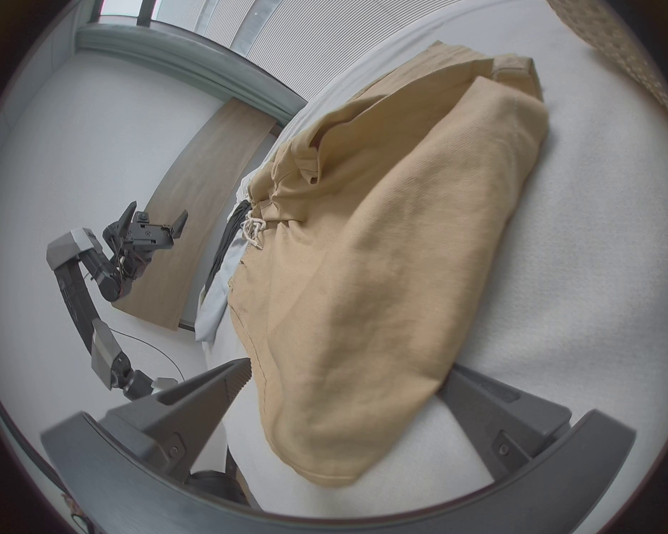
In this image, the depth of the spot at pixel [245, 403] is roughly 17.0 cm.
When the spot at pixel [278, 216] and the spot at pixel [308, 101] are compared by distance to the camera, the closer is the spot at pixel [278, 216].
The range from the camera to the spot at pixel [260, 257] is 28.5 cm.
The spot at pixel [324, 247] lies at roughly 14.9 cm from the camera.
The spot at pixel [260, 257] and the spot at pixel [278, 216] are 9.9 cm apart.
